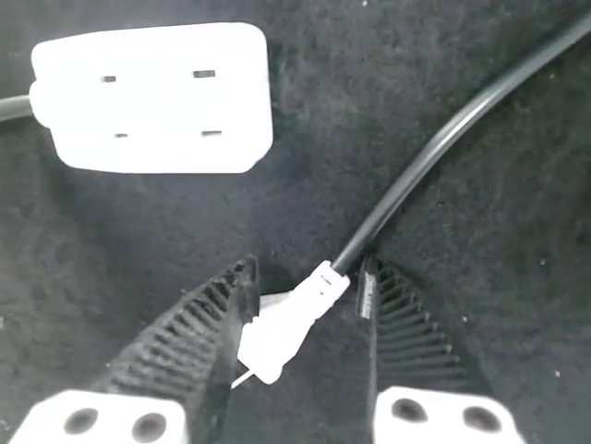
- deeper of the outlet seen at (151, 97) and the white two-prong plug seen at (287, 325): the white two-prong plug
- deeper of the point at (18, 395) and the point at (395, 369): the point at (18, 395)
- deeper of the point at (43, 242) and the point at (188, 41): the point at (43, 242)
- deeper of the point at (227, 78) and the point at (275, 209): the point at (275, 209)
